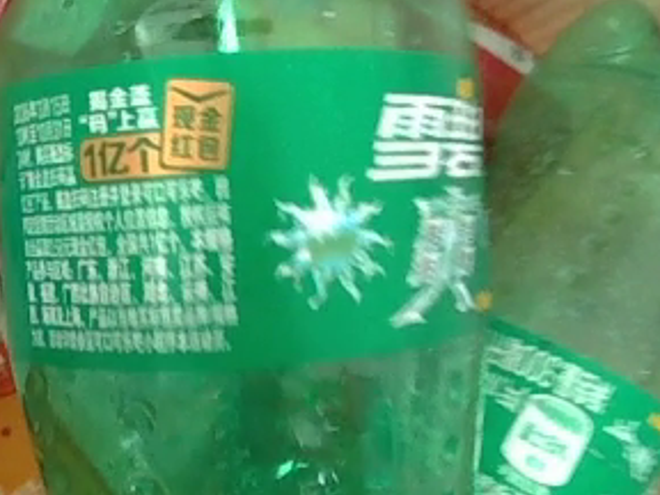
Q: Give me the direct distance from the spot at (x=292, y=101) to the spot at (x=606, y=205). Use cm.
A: 9.7 centimetres.
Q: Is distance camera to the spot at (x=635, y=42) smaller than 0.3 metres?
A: Yes.
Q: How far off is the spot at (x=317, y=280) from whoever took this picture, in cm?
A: 9.1 centimetres.
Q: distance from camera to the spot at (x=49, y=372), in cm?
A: 9.4 centimetres.
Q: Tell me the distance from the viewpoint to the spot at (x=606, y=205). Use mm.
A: 170 millimetres.
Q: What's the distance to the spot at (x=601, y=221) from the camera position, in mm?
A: 168 millimetres.
